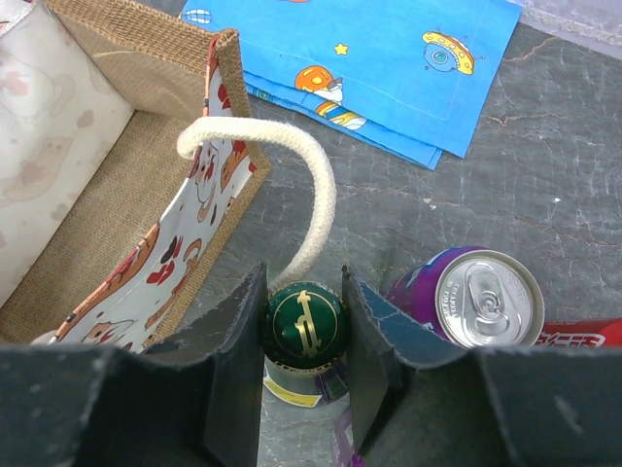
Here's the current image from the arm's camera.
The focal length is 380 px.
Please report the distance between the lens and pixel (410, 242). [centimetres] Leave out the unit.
30.6
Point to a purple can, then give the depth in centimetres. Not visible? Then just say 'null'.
(486, 297), 18.4 centimetres
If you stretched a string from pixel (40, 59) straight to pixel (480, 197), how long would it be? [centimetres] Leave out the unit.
32.6
